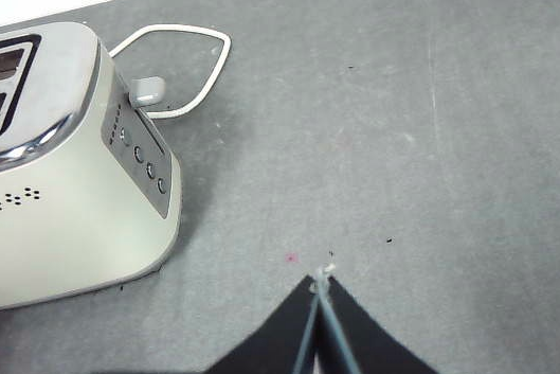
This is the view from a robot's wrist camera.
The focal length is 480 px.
Pushing it toward the image centre, which direction does the button at column 124, row 132 go: left or right?
right
Which way must the camera pan, left or right, for the button at column 124, row 132 to arrive at the middle of the frame?
left
